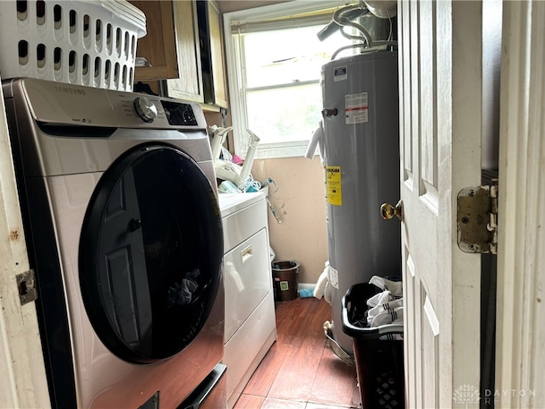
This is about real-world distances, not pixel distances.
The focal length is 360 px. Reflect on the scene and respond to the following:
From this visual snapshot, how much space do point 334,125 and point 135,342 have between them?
1.25m

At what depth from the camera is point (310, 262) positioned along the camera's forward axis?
275cm

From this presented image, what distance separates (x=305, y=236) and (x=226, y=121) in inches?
41.9

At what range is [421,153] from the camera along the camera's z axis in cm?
70

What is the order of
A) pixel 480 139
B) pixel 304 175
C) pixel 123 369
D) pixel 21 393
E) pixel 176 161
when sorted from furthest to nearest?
pixel 304 175 → pixel 176 161 → pixel 123 369 → pixel 21 393 → pixel 480 139

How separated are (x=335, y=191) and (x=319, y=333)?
93 centimetres

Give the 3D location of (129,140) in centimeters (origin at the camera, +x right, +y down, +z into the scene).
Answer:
(-35, -16, 87)

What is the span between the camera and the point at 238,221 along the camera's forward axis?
5.25ft

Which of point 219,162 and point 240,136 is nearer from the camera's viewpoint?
point 219,162

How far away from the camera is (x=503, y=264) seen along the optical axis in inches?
17.0

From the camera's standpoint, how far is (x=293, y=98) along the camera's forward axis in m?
2.67

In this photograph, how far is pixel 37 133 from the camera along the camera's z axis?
2.21 feet

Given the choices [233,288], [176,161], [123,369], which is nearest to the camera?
[123,369]

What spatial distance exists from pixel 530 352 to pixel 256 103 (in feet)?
8.30

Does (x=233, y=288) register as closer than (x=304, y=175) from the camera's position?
Yes

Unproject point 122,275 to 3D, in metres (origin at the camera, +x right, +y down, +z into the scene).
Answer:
(-0.35, 0.17, 0.85)

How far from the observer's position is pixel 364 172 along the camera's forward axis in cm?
165

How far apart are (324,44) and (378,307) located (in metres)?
1.95

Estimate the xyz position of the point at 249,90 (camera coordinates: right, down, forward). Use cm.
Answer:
(-18, -86, 271)

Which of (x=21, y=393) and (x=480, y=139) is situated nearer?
(x=480, y=139)

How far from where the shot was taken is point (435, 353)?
62cm

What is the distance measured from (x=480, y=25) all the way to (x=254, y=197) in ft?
4.73

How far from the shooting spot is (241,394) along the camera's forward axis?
1649 mm
